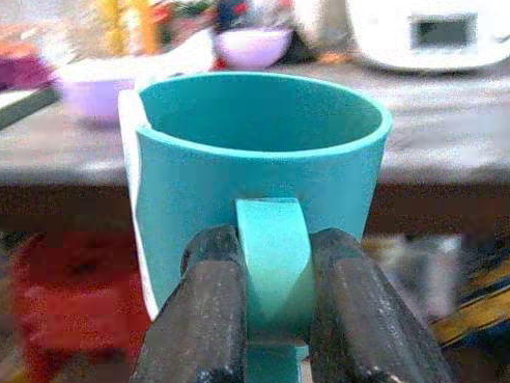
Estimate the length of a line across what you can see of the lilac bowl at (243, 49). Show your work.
Physical size ≈ 14.6 cm
Edges: (217, 49), (286, 49)
Size in the image = 286 - 217 = 69 px
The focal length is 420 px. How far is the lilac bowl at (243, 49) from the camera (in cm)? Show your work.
Distance from the camera = focal length * physical size / size in the image = 420 * 14.6 / 69 = 88.9 cm
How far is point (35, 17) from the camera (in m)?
0.998
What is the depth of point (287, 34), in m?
0.883
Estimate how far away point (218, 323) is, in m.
0.063
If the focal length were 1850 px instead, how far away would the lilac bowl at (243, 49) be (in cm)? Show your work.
Distance from the camera = focal length * physical size / size in the image = 1850 * 14.6 / 69 = 391.4 cm
